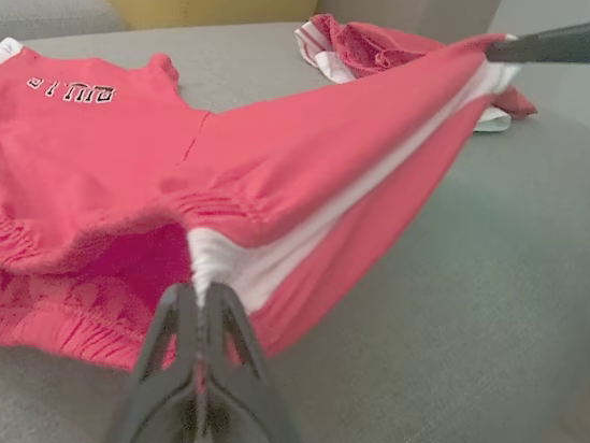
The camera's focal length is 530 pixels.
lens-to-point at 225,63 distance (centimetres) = 48.8
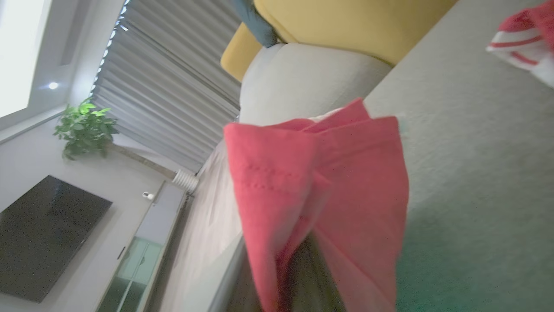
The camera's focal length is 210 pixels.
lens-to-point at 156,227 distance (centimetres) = 240.5
